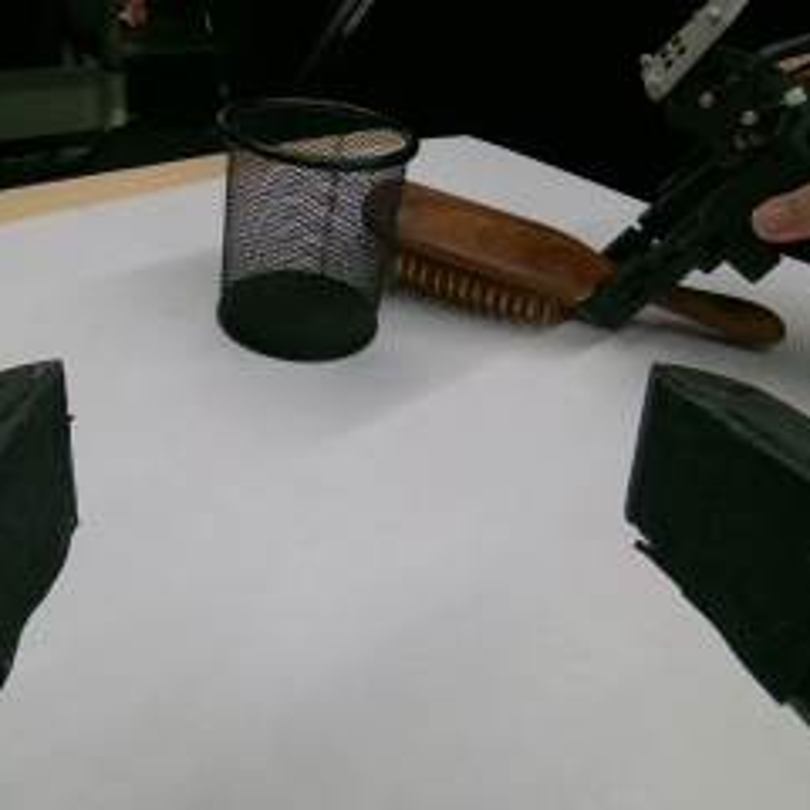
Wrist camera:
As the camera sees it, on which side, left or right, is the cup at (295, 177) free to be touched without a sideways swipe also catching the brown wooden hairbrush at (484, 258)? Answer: Left
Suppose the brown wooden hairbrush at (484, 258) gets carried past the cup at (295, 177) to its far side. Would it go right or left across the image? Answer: Left
